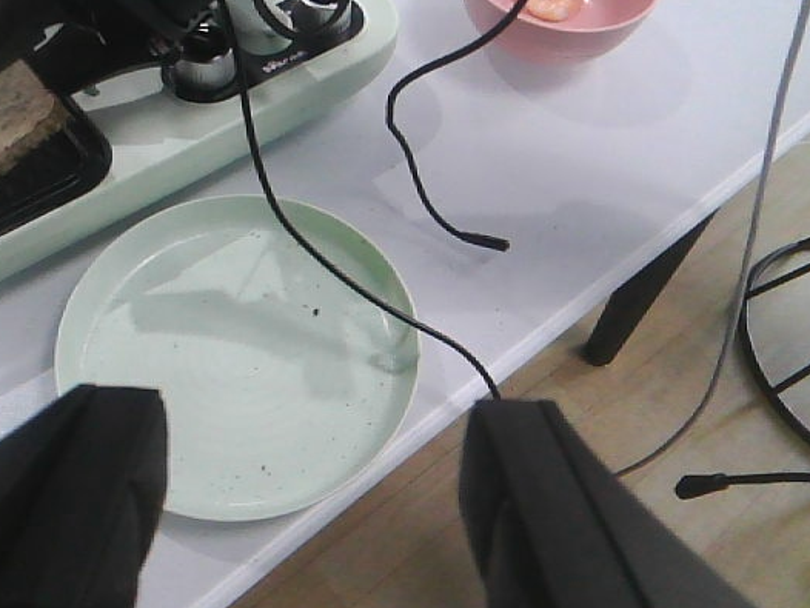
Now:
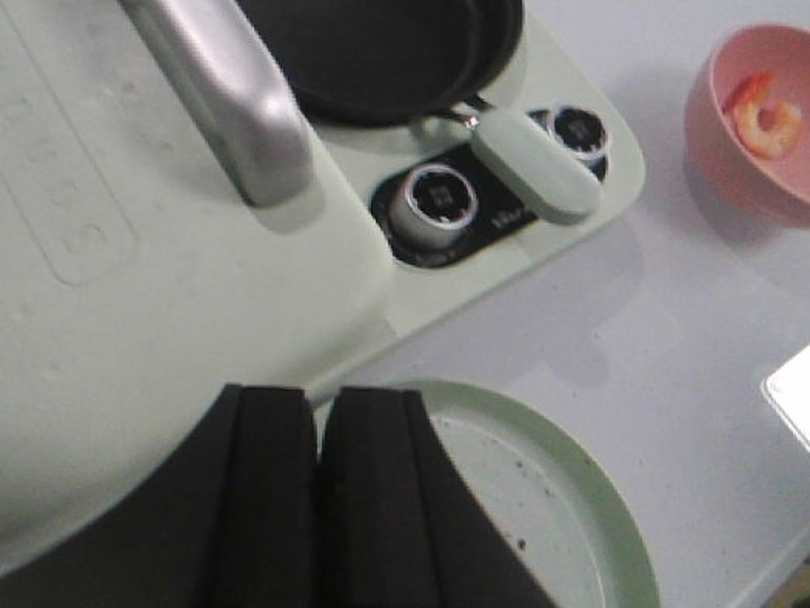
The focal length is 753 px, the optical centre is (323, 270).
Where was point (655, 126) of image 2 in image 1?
[457, 14]
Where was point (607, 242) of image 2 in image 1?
[409, 101]
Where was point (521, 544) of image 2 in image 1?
[315, 311]
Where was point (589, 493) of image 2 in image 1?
[371, 269]
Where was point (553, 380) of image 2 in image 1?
[354, 202]
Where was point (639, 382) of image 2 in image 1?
[432, 196]
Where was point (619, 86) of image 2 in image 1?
out of view
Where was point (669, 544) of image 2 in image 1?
[451, 306]
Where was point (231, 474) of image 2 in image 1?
on the gripper
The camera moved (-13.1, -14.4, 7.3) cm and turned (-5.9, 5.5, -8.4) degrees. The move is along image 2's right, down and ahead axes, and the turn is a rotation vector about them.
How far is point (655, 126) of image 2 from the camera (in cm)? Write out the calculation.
Same point in image 1: (457, 14)
Lens distortion: small
Without the rotation = (457, 14) rotated by (5.9, -5.5, 8.4) degrees = (430, -53)
Disparity in x = 430 - 655 = -225 px
Pixels from centre = 430 - 323 = 107 px
Depth = (focal length * move right - pixels from centre * move ahead) / disparity = (753 * (-13.1) - 107 * 7.3) / (-225) = (-9864.3 - 781.1) / (-225) = -10645.4 / (-225) = 47.3 cm
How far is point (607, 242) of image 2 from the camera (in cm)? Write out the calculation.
Same point in image 1: (409, 101)
Lens distortion: small
Without the rotation = (409, 101) rotated by (5.9, -5.5, 8.4) degrees = (368, 29)
Disparity in x = 368 - 607 = -239 px
Pixels from centre = 368 - 323 = 45 px
Depth = (focal length * move right - pixels from centre * move ahead) / disparity = (753 * (-13.1) - 45 * 7.3) / (-239) = (-9864.3 - 328.5) / (-239) = -10192.8 / (-239) = 42.6 cm
